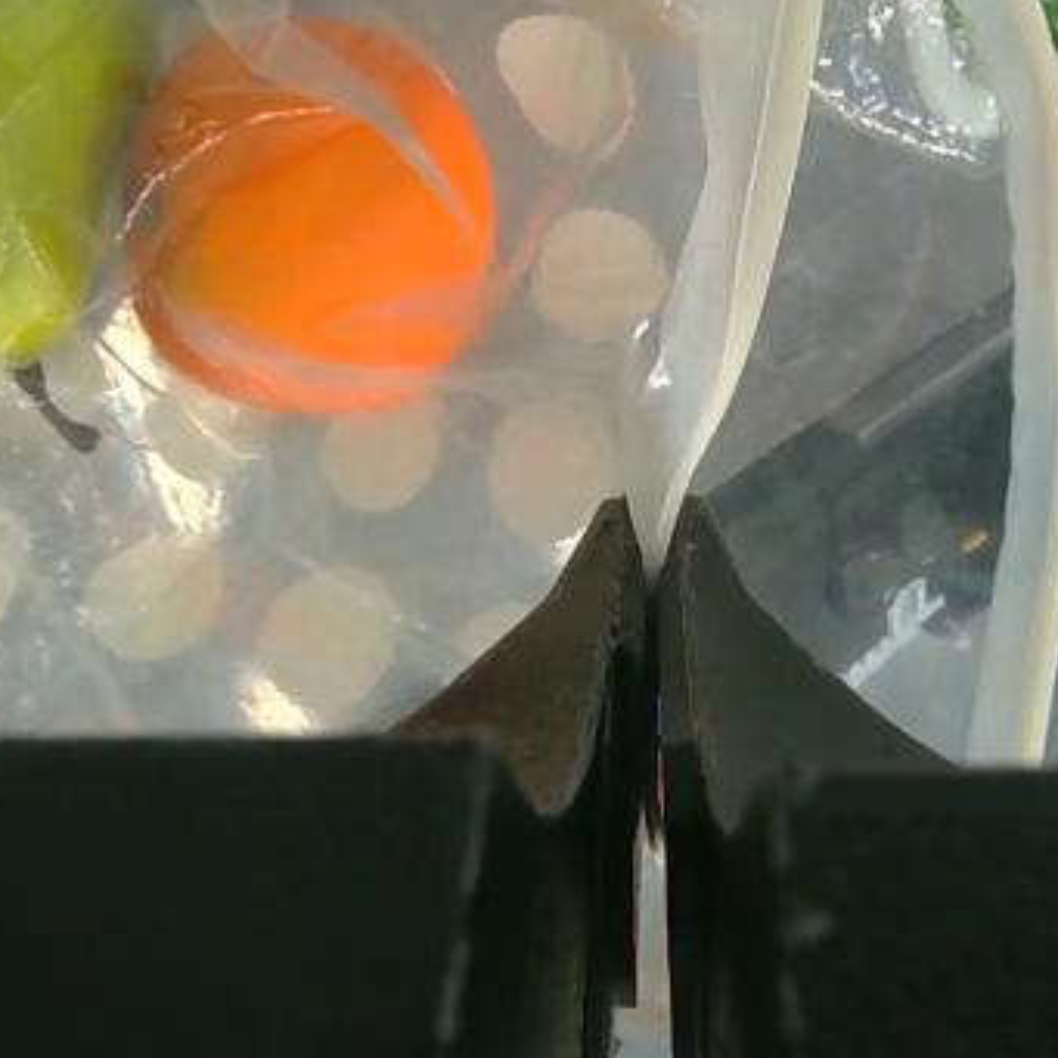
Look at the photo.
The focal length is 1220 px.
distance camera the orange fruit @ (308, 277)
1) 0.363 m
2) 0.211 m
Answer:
2
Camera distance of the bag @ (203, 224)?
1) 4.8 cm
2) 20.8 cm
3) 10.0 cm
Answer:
2
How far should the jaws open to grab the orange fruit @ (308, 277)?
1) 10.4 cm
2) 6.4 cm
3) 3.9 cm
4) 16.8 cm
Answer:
2
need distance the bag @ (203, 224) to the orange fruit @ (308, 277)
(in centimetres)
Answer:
2.0 cm.
